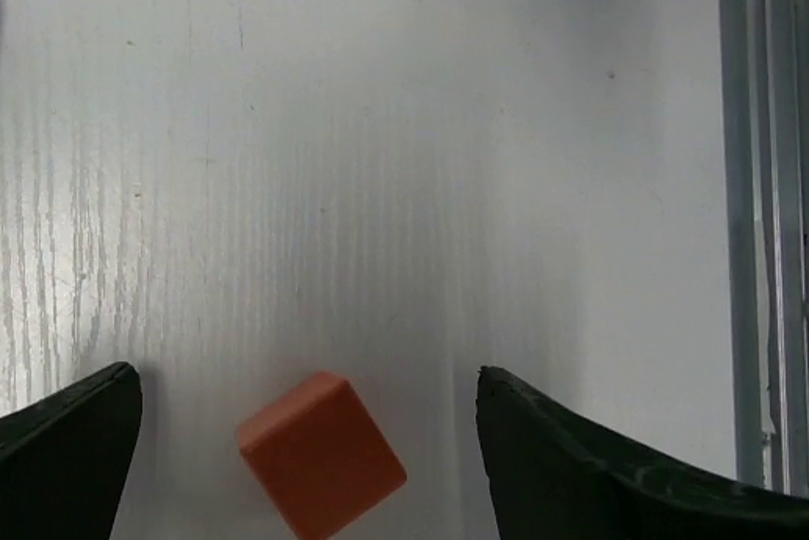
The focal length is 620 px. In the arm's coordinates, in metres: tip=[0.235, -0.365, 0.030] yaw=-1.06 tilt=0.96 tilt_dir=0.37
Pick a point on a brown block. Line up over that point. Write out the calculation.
Brown block: pixel (316, 453)
Going straight down, the gripper lands at: (303, 379)
Offset right in the image ≈ 0.001 m
Offset up in the image ≈ -0.016 m
Image right, in the arm's axes = (cos(yaw), sin(yaw)) = (cos(-1.06), sin(-1.06)) = (0.489, -0.872)
Image up, in the arm's axes = (-sin(yaw), cos(yaw)) = (0.872, 0.489)
Move = offset right × image right + offset up × image up = 0.001 × (0.489, -0.872) + (-0.016) × (0.872, 0.489) = (-0.013, -0.009) m
Target = tip + move = (0.235, -0.365) + (-0.013, -0.009) = (0.222, -0.374) m
Length of the move = √((-0.013)² + (-0.009)²) = 0.016 m
Lined up already (within 0.02 m)? 0.016 < 0.02, so yes
